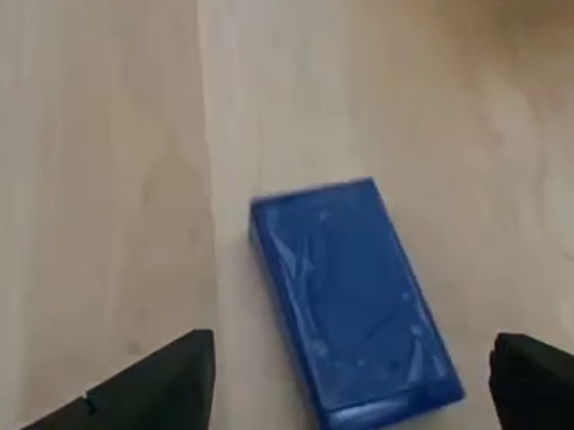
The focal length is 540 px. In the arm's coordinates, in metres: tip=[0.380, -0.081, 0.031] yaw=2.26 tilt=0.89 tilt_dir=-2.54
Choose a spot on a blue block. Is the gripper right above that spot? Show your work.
Blue block: pixel (354, 306)
Where the gripper would land: (339, 370)
Offset right in the picture ≈ 0.004 m
Offset up in the picture ≈ 0.016 m
Picture right, in the arm's axes = (cos(yaw), sin(yaw)) = (cos(2.26), sin(2.26)) = (-0.636, 0.772)
Picture up, in the arm's axes = (-sin(yaw), cos(yaw)) = (-0.772, -0.636)
Move = offset right × picture right + offset up × picture up = 0.004 × (-0.636, 0.772) + 0.016 × (-0.772, -0.636) = (-0.015, -0.007) m
New position = tip + move = (0.380, -0.081) + (-0.015, -0.007) = (0.365, -0.088) m
Length of the move = √((-0.015)² + (-0.007)²) = 0.017 m
Lined up (within 0.02 m)? 0.017 < 0.02, so yes
